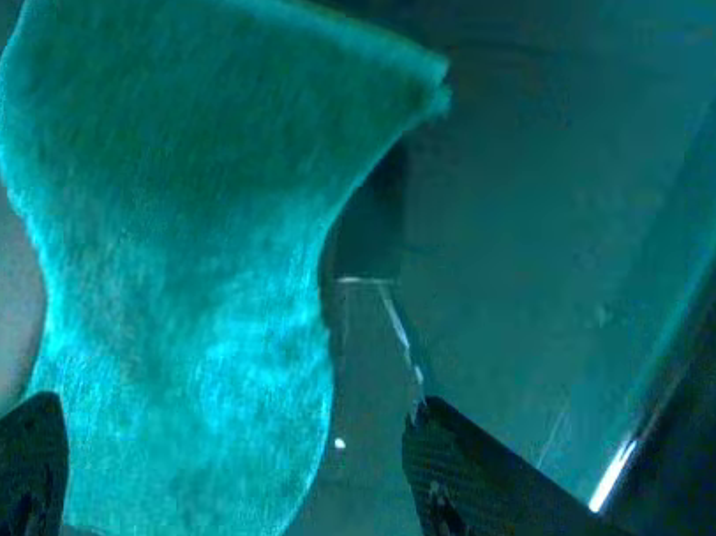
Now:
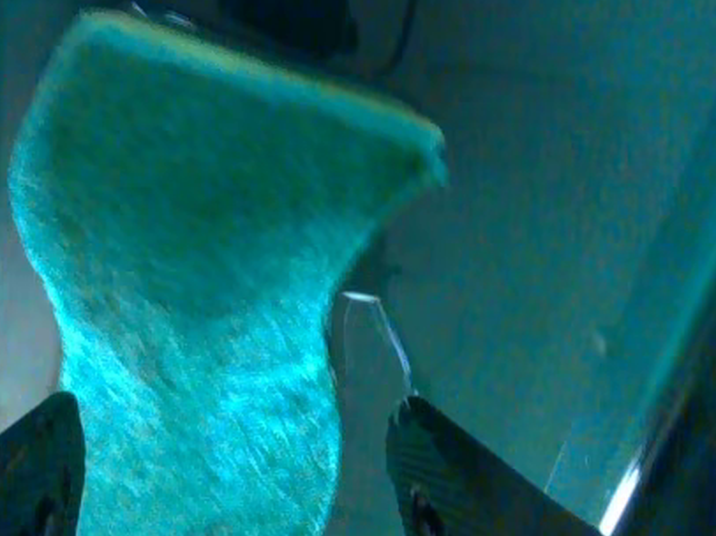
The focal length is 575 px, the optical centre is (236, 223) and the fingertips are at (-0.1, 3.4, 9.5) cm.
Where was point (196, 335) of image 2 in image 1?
[183, 278]
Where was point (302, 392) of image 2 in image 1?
[294, 343]
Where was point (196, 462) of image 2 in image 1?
[181, 410]
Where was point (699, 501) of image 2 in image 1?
[694, 473]
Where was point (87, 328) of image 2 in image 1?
[71, 273]
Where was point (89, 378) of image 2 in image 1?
[72, 321]
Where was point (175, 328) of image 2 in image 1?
[161, 270]
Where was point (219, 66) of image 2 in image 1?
out of view
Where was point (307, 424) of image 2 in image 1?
[299, 378]
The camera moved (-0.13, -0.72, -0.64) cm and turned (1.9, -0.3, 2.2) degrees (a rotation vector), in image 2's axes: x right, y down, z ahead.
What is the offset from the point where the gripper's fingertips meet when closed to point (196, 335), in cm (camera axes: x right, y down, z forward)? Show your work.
Match in image 1: (183, 278)
Lens distortion: small
Without the rotation = (183, 278) rotated by (-1.9, 0.3, -2.2) degrees = (188, 299)
Shift in y = 299 - 335 = -36 px
Pixels from centre = 299 - 223 = 76 px
Depth = (focal length × move down - pixels from centre × move ahead) / shift = (575 × (-0.72) - 76 × (-0.64)) / (-36) = (-414 - (-48.64)) / (-36) = -365.36 / (-36) = 10.1 cm
Right of the camera = (x - centre x) × depth / focal length = (196 - 236) × 10.1 / 575 = -0.7 cm
Down from the camera = (y - centre y) × depth / focal length = (335 - 223) × 10.1 / 575 = 2.0 cm
Offset = (right, down, depth) - fingertips = (-0.7, 2.0, 10.1) - (-0.1, 3.4, 9.5) = (-0.6, -1.4, 0.6) cm
Between the fingers? maybe
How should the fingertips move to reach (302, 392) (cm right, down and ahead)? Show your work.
Match in image 1: (294, 343)
Lens distortion: small
Without the rotation = (294, 343) rotated by (-1.9, 0.3, -2.2) degrees = (302, 361)
Shift in y = 361 - 392 = -31 px
Pixels from centre = 361 - 223 = 138 px
Depth = (focal length × move down - pixels from centre × move ahead) / shift = (575 × (-0.72) - 138 × (-0.64)) / (-31) = (-414 - (-88.32)) / (-31) = -325.68 / (-31) = 10.5 cm
Right of the camera = (x - centre x) × depth / focal length = (302 - 236) × 10.5 / 575 = 1.2 cm
Down from the camera = (y - centre y) × depth / focal length = (392 - 223) × 10.5 / 575 = 3.1 cm
Offset = (right, down, depth) - fingertips = (1.2, 3.1, 10.5) - (-0.1, 3.4, 9.5) = (1.3, -0.3, 1.0) cm
Between the fingers? maybe
